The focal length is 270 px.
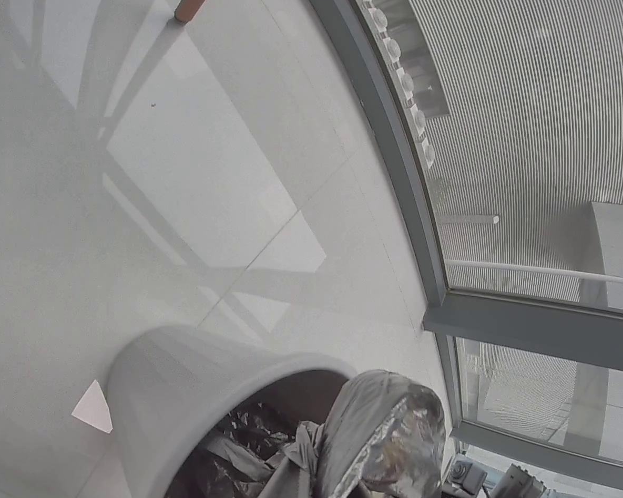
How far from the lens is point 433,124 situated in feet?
2.123

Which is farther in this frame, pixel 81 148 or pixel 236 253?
pixel 236 253

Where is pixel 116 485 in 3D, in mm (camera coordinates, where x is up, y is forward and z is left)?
(-288, 214, 258)

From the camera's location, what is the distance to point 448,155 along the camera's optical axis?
0.677 meters

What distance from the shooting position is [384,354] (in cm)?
71.9

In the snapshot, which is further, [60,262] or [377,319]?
[377,319]

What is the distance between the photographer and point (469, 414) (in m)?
1.397

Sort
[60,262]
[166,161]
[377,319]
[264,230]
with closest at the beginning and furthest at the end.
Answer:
[60,262] → [166,161] → [264,230] → [377,319]

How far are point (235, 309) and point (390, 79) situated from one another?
64.1 centimetres

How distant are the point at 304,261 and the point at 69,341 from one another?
370 millimetres

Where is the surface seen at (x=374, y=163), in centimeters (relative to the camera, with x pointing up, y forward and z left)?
(21.6, 67.8, -15.4)

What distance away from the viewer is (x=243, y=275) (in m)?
0.387

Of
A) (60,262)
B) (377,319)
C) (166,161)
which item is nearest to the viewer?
(60,262)

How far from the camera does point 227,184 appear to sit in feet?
1.210

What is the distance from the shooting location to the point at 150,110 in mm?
285

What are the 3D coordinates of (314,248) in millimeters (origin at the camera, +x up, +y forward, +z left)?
(2, 507, -6)

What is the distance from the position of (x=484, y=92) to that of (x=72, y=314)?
0.808 m

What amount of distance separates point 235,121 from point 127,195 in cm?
18.5

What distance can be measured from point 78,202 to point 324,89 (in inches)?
18.84

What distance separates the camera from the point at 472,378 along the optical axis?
3.795 feet

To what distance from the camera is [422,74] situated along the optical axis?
578mm

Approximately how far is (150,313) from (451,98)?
73.0 cm

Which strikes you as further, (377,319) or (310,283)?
(377,319)
